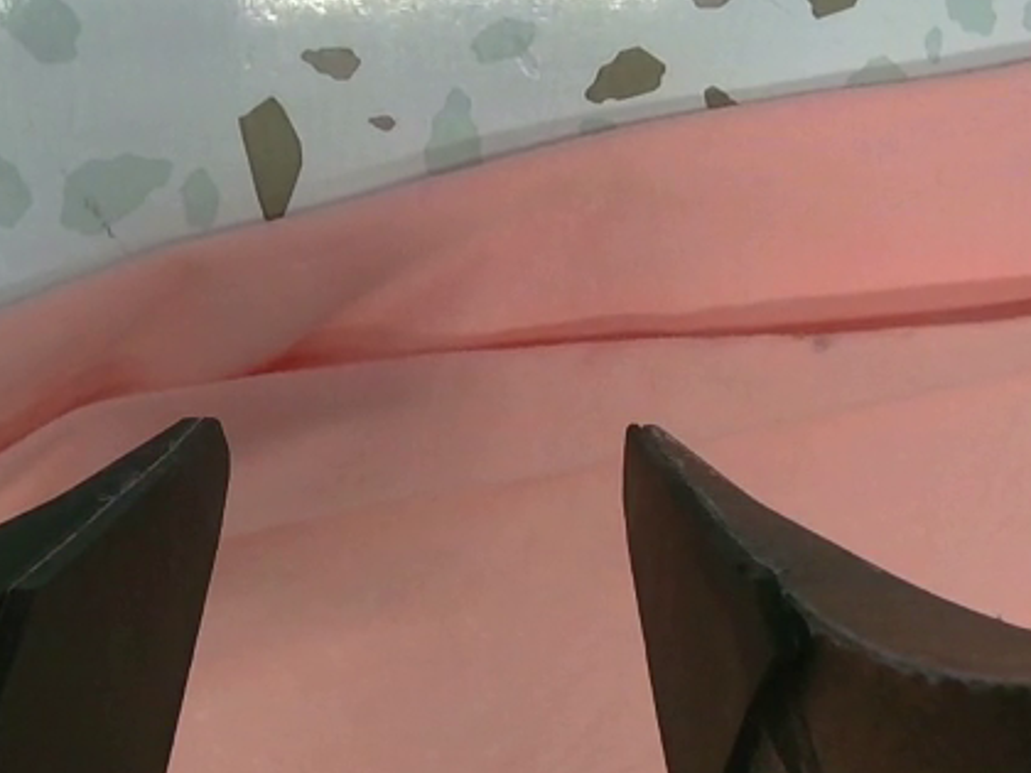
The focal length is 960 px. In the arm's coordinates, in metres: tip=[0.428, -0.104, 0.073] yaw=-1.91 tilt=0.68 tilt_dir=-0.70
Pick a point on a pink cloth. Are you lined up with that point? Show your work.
Pink cloth: at (941, 310)
Where the gripper would land if it went straight down: (355, 339)
Offset right in the picture ≈ 0.153 m
Offset up in the picture ≈ -0.003 m
Picture right, in the arm's axes = (cos(yaw), sin(yaw)) = (cos(-1.91), sin(-1.91)) = (-0.333, -0.943)
Picture up, in the arm's axes = (-sin(yaw), cos(yaw)) = (0.943, -0.333)
Move = offset right × picture right + offset up × picture up = 0.153 × (-0.333, -0.943) + (-0.003) × (0.943, -0.333) = (-0.054, -0.143) m
Target = tip + move = (0.428, -0.104) + (-0.054, -0.143) = (0.374, -0.247) m
Length of the move = √((-0.054)² + (-0.143)²) = 0.153 m
Lined up (within 0.02 m)? 0.153 ≥ 0.02, so no
